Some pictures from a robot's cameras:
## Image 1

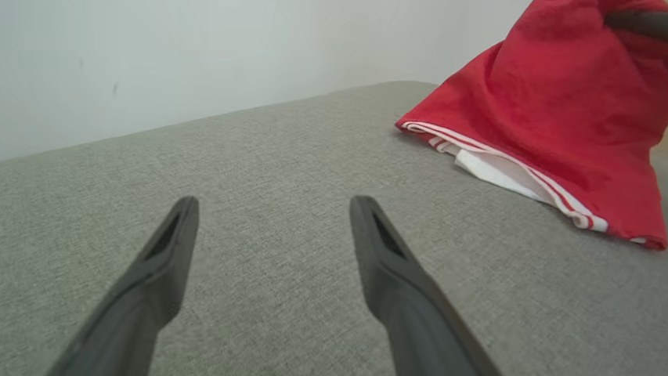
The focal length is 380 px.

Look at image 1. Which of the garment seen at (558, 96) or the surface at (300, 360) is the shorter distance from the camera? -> the surface at (300, 360)
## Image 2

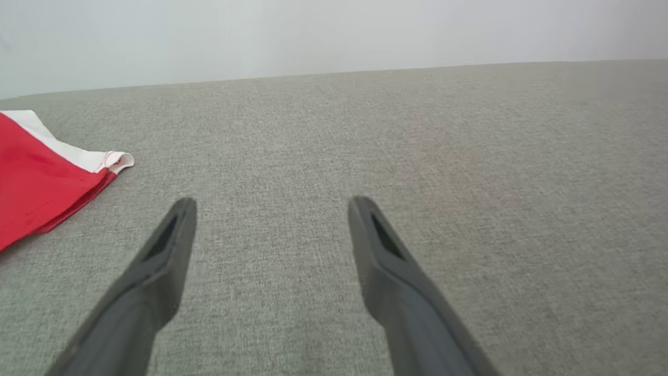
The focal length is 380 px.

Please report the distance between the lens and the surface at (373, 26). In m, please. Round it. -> 0.57 m
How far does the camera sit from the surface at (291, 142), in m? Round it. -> 0.26 m
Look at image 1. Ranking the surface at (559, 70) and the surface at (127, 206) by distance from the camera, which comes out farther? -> the surface at (559, 70)
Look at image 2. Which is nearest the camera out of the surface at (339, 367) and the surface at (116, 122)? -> the surface at (339, 367)
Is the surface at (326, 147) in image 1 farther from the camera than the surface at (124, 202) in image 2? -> yes
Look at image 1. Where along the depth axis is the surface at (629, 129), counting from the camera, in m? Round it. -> 0.33 m
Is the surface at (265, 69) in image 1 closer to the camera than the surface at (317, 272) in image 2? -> no
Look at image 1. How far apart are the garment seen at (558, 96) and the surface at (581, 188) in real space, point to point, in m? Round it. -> 0.08 m
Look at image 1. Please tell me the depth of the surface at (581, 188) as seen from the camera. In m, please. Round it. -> 0.31 m
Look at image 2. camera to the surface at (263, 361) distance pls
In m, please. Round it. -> 0.14 m
